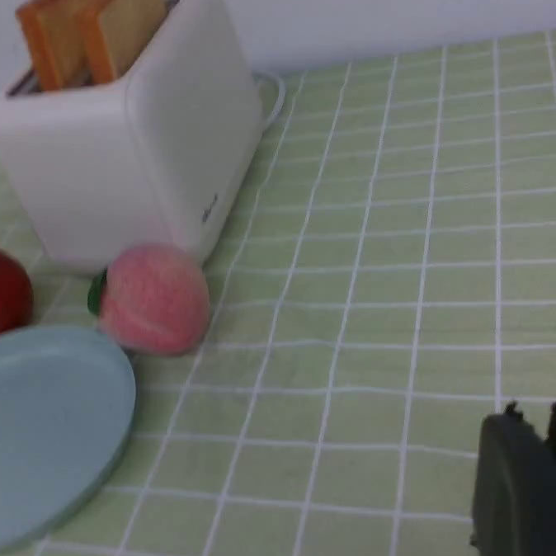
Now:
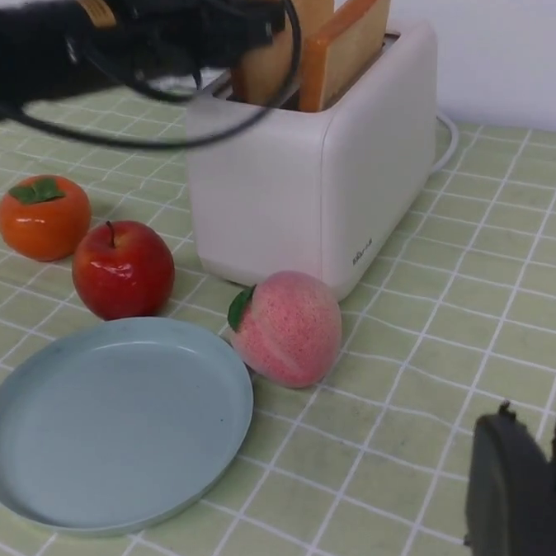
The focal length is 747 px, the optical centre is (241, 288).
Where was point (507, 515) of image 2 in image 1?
on the gripper
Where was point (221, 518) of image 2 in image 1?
[127, 498]
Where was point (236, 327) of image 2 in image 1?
[99, 313]
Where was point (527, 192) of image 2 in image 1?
[361, 116]
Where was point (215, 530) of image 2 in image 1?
[123, 514]
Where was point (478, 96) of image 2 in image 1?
[296, 42]
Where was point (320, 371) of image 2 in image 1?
[195, 329]
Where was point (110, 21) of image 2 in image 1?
moved
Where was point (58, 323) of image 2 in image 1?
out of view
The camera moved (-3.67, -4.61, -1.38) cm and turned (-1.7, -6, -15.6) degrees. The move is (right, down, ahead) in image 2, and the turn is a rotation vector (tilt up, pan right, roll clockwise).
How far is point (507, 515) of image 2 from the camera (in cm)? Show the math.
Same point in image 1: it moves with the camera, so can't triangulate
Estimated depth ~ 8.5 cm
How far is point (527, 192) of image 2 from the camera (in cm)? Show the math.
Same point in image 1: (361, 116)
Lens distortion: small
Corrected for the turn = (361, 116) rotated by (1.7, 6, 15.6) degrees = (490, 139)
Shift in y = 139 - 192 = -53 px
Pixels from centre = 139 - 288 = -149 px
Depth = (focal length * move down - pixels from centre * move ahead) / shift = (747 * (-4.61) - (-149) * (-1.38)) / (-53) = (-3443.67 - 205.62) / (-53) = -3649.29 / (-53) = 68.9 cm
